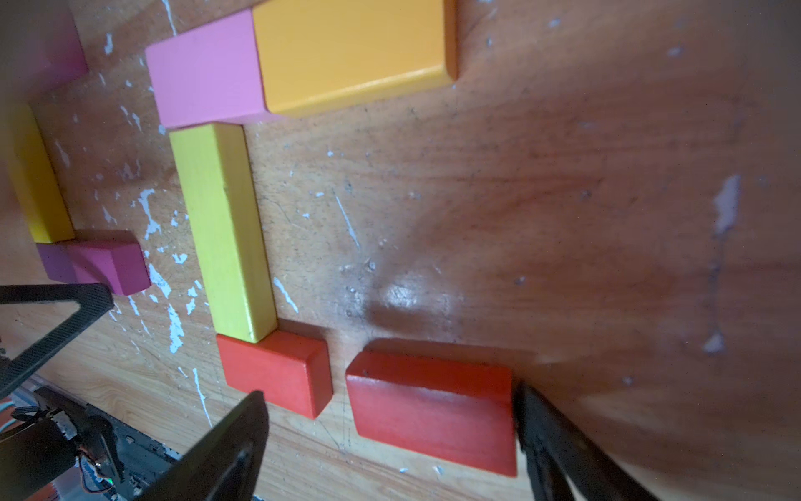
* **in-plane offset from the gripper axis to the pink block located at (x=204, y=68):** Left: 7.2 cm; up: 9.6 cm.
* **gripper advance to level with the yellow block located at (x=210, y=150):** 5.6 cm.
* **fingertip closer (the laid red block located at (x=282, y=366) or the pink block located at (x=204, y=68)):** The laid red block.
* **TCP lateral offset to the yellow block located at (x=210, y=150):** Left: 7.6 cm.
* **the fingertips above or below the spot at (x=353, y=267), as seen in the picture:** Below.
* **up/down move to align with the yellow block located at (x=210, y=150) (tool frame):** Up: 6.9 cm.
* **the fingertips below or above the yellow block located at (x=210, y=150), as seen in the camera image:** Below.
